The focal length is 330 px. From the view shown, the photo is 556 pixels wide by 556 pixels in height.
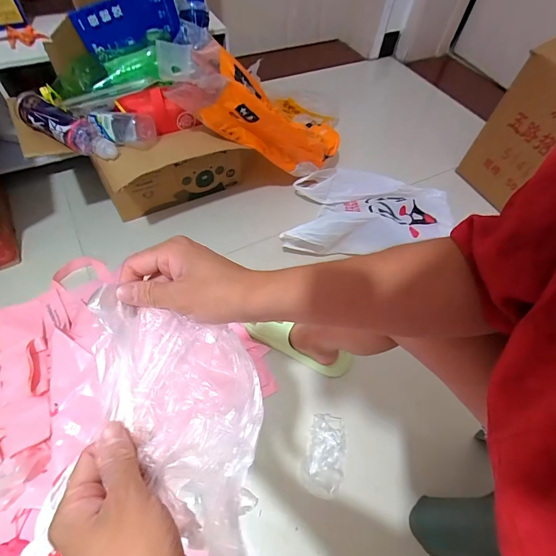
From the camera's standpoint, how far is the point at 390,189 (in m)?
1.01

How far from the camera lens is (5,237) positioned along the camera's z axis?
862 mm

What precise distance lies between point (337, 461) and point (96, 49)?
111.3 centimetres

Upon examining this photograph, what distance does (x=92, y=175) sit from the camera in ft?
3.43

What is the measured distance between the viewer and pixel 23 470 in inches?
22.63

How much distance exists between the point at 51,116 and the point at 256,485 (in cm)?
90.5

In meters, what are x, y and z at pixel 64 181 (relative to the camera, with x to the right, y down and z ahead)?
(-0.718, -0.324, 1.098)

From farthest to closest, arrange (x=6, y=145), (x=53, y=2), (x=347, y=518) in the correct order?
(x=6, y=145) → (x=53, y=2) → (x=347, y=518)

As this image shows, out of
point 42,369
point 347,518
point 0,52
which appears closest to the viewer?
point 347,518

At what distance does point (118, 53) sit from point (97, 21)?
8.1cm

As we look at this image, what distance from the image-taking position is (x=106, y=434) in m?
0.23

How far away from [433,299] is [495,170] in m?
1.04

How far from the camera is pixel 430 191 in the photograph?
1.00 m

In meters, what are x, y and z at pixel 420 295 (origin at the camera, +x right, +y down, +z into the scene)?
(0.113, 0.014, 0.258)

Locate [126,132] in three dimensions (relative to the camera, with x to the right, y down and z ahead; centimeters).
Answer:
(-35.3, -34.0, 76.4)

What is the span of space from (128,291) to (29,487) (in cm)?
61.6

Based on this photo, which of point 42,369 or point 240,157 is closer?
point 42,369

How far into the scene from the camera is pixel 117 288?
0.26 meters

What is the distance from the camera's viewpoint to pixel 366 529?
61.1 centimetres

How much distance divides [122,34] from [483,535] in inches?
50.88

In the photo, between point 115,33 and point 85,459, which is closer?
point 85,459

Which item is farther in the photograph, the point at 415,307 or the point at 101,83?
the point at 101,83

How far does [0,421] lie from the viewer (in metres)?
0.65
